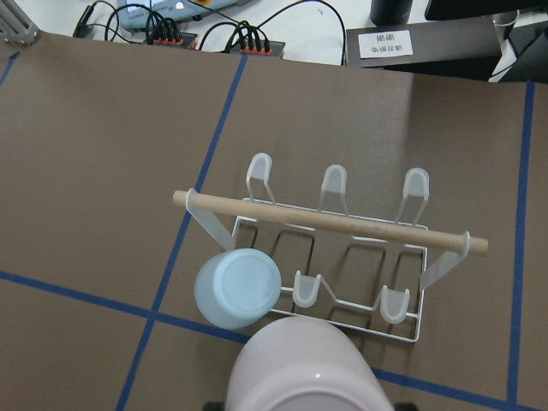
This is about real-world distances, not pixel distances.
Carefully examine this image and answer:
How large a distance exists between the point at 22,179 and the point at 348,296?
489mm

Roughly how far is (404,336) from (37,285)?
1.502ft

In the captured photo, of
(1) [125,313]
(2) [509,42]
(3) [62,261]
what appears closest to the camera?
(1) [125,313]

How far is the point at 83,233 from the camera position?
53.1 cm

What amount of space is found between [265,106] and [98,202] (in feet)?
0.878

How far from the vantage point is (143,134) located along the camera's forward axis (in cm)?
57.8

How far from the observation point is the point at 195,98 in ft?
1.934

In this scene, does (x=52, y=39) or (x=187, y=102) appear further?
(x=52, y=39)

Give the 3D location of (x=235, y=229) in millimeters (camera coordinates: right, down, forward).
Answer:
(-49, 32, 499)

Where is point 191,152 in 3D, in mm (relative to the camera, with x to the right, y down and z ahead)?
(-117, -72, 556)

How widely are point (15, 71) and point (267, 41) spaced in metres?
0.425

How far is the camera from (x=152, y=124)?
58.2 centimetres

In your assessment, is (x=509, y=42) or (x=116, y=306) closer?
(x=116, y=306)

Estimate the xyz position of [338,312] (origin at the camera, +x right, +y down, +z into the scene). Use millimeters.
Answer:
(72, 124, 450)

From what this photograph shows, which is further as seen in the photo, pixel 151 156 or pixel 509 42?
pixel 509 42

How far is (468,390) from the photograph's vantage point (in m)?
0.407

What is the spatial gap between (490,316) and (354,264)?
15.3cm

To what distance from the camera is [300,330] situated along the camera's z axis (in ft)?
0.543

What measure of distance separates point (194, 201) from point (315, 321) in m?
0.184

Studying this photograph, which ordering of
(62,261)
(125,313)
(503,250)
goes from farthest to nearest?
(62,261) > (125,313) > (503,250)

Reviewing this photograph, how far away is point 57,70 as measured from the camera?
0.646 metres

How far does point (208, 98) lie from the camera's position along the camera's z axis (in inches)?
23.09

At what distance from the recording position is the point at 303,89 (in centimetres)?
57.1
